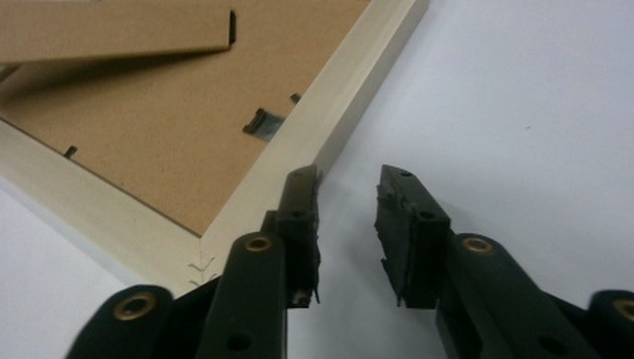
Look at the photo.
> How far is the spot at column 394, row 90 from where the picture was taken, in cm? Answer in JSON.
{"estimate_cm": 16.4}
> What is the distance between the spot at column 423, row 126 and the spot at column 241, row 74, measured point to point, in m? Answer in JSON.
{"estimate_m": 0.096}
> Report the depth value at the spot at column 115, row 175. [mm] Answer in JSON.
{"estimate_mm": 159}
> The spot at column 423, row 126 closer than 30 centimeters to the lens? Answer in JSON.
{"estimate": true}
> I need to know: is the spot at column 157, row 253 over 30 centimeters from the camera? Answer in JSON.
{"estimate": false}
